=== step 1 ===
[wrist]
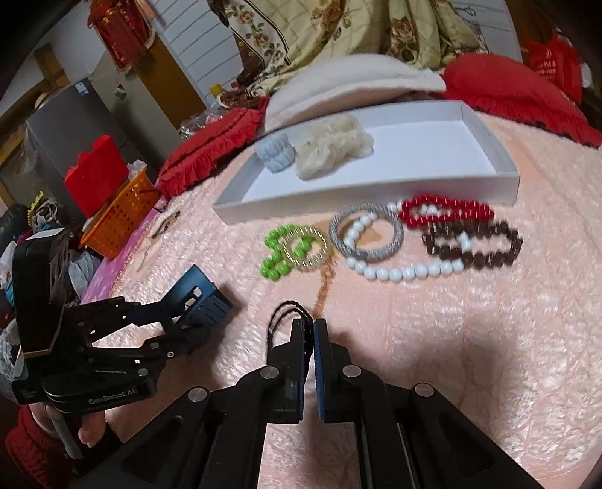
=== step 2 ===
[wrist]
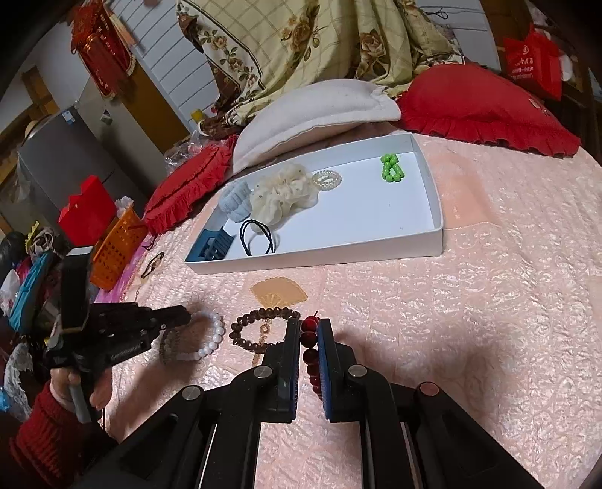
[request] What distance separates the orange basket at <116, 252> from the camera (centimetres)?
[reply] 56.3
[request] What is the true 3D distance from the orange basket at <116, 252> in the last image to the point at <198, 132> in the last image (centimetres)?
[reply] 69.1
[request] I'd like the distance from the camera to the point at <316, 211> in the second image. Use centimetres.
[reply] 29.8
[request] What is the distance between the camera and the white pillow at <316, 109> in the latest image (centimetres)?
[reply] 36.4
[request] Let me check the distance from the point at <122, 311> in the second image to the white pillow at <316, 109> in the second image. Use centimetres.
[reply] 44.9
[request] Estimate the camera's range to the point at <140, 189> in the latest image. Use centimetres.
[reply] 145.9
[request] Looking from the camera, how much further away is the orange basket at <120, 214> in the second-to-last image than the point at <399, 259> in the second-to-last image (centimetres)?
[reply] 34.5
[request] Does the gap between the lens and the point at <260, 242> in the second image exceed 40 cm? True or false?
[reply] False.
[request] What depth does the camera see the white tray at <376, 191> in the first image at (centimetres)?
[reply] 18.4
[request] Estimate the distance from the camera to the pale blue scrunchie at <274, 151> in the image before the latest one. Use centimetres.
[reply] 29.9
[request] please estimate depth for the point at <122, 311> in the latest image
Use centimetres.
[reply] 20.6
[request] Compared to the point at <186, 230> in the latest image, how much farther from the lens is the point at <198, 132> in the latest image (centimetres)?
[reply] 42.1
